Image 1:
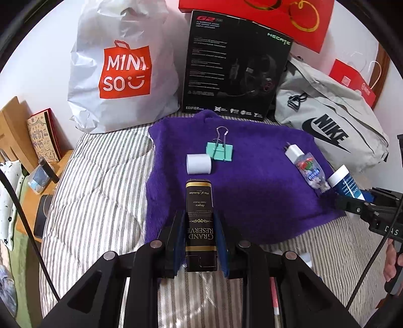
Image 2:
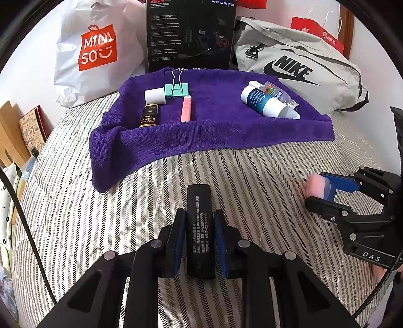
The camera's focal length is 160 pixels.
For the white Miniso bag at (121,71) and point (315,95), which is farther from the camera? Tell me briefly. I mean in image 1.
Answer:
Looks like point (315,95).
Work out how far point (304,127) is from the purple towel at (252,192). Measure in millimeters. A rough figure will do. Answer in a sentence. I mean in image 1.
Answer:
They're about 236 mm apart.
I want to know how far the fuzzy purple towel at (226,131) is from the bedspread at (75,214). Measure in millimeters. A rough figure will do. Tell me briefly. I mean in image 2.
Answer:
Around 181 mm, point to point.
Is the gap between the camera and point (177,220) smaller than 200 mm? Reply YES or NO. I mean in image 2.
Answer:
YES
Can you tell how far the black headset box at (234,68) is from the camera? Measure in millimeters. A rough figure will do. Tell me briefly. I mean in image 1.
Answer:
248 mm or so.
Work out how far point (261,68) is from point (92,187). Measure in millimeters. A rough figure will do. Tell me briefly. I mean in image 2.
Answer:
422 mm or so.
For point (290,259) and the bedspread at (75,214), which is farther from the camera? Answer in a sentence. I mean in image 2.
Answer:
It would be the bedspread at (75,214).
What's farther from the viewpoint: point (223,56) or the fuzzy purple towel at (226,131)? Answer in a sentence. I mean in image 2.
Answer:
Point (223,56) is deeper.
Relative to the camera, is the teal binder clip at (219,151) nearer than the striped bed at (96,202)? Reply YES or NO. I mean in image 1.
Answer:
NO
